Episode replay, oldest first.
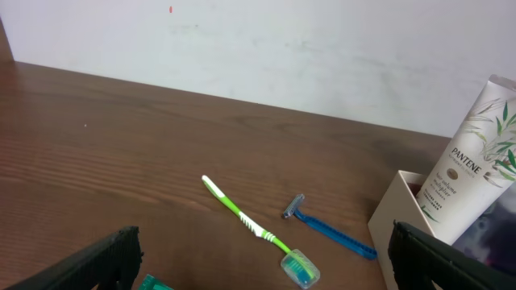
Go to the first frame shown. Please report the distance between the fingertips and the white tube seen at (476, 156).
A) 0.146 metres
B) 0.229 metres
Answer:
B)
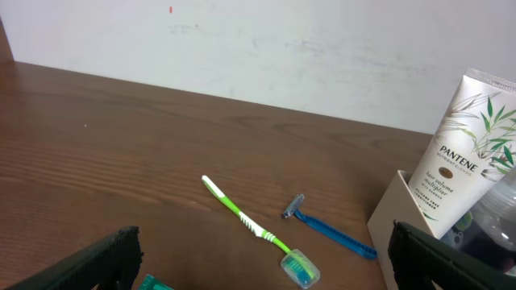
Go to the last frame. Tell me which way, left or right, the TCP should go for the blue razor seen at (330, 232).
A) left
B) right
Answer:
B)
